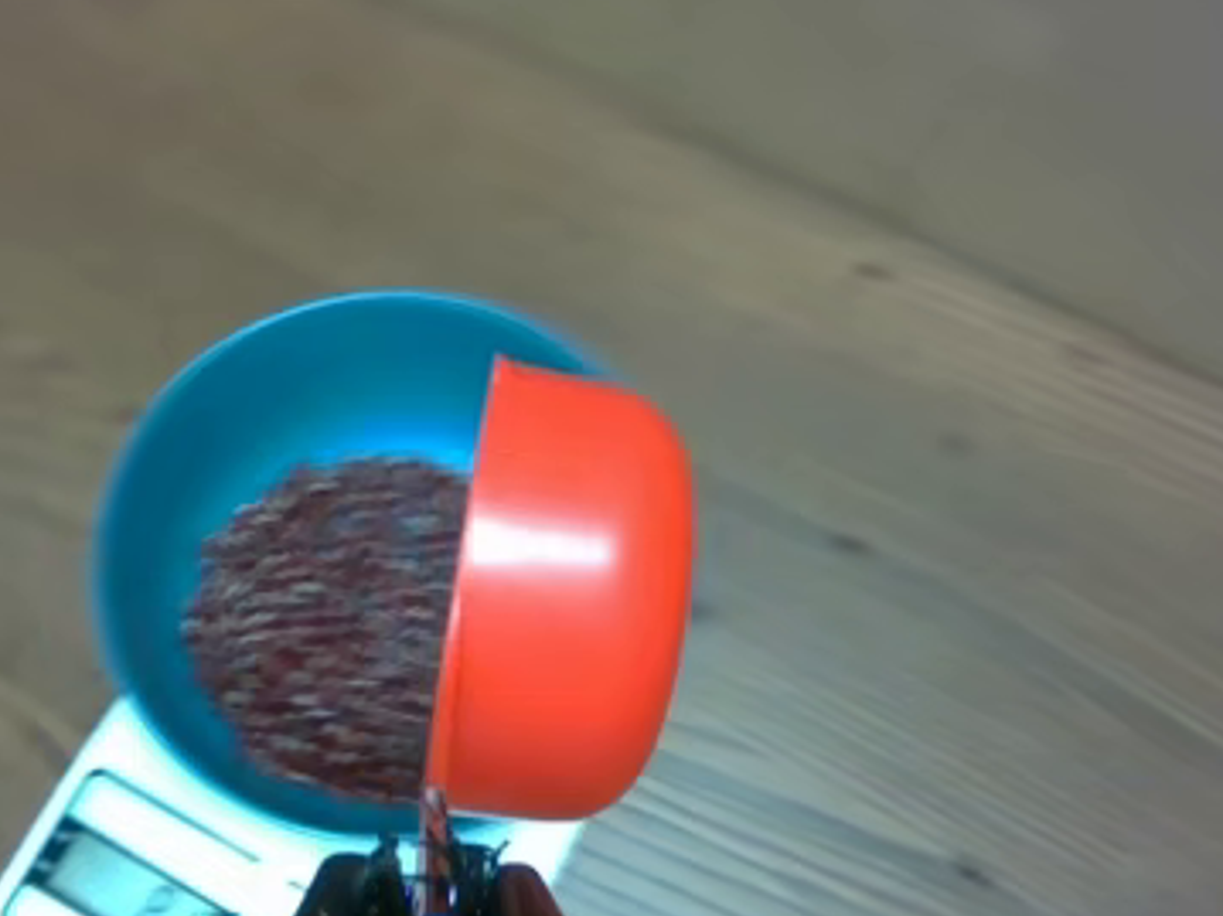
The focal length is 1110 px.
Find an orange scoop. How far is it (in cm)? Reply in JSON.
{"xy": [577, 549], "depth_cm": 12.8}
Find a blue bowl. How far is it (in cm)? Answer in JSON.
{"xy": [349, 379], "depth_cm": 36.8}
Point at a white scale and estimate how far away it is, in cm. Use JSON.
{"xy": [144, 904], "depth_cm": 34.9}
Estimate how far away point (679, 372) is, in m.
0.47
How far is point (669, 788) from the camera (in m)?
0.39
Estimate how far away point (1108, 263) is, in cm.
48.6
